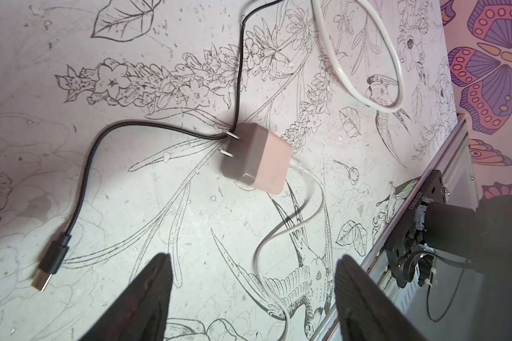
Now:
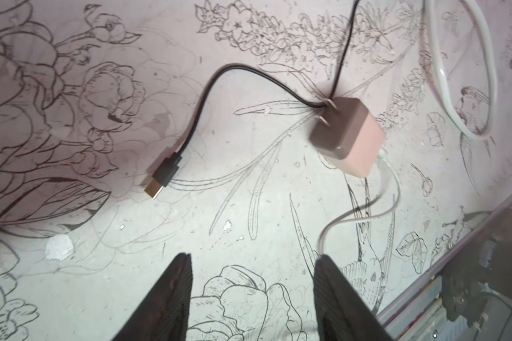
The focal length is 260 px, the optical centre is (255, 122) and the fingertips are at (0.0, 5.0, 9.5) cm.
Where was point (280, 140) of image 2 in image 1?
[188, 181]
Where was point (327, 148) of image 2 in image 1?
[236, 177]
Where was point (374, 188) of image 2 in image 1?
[301, 194]
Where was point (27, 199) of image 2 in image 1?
out of view
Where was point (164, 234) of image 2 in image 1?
[70, 318]
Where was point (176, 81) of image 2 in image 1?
[48, 159]
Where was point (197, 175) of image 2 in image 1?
[98, 246]
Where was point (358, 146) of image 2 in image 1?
[263, 168]
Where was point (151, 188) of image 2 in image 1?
[40, 280]
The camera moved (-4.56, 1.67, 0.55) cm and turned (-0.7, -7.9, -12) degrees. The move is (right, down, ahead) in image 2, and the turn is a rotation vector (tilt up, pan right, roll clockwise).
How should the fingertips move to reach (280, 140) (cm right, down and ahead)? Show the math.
Match in image 1: (188, 181)
Lens distortion: small
Without the rotation = (188, 181) rotated by (0.7, 7.9, 12) degrees = (215, 165)
Shift in x = 215 − 280 = -65 px
Pixels from centre = 215 − 255 = -40 px
Depth = (focal length × move right − pixels from centre × move ahead) / shift = (260 × (-4.56) − (-40) × 0.55) / (-65) = (-1185.6 − (-22)) / (-65) = -1163.6 / (-65) = 17.9 cm
Right of the camera = (x − centre x) × depth / focal length = (280 − 255) × 17.9 / 260 = 1.7 cm
Down from the camera = (y − centre y) × depth / focal length = (140 − 122) × 17.9 / 260 = 1.2 cm
From the fingertips = (right, down, depth) − fingertips = (1.7, 1.2, 17.9) − (0.0, 5.0, 9.5) = (1.7, -3.8, 8.4) cm
Would closing now pinch that exact spot? no
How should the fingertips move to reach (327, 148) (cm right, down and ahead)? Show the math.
Match in image 1: (236, 177)
Lens distortion: small
Without the rotation = (236, 177) rotated by (0.7, 7.9, 12) degrees = (261, 172)
Shift in x = 261 − 327 = -66 px
Pixels from centre = 261 − 255 = 6 px
Depth = (focal length × move right − pixels from centre × move ahead) / shift = (260 × (-4.56) − 6 × 0.55) / (-66) = (-1185.6 − 3.3) / (-66) = -1188.9 / (-66) = 18.0 cm
Right of the camera = (x − centre x) × depth / focal length = (327 − 255) × 18.0 / 260 = 5.0 cm
Down from the camera = (y − centre y) × depth / focal length = (148 − 122) × 18.0 / 260 = 1.8 cm
From the fingertips = (right, down, depth) − fingertips = (5.0, 1.8, 18.0) − (0.0, 5.0, 9.5) = (5.0, -3.2, 8.5) cm
Would closing now pinch that exact spot? no
